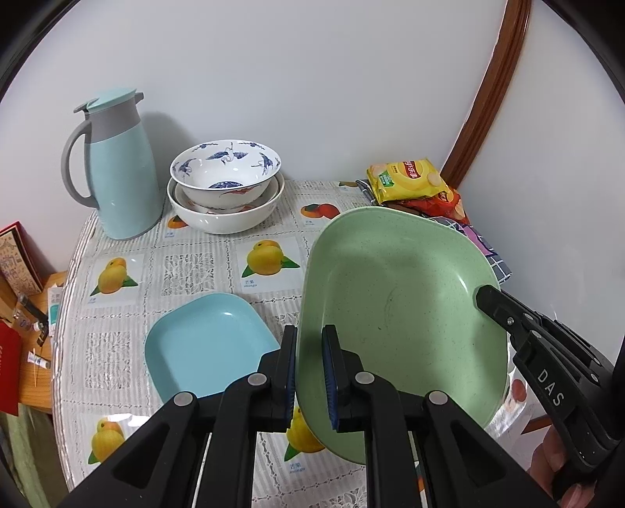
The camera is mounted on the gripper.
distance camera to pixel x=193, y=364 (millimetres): 235
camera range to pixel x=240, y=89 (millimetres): 329
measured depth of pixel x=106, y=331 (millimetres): 226
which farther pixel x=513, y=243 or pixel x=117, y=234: pixel x=513, y=243
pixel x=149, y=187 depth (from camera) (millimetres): 309
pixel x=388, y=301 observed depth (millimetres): 150
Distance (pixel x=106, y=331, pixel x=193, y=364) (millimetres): 139
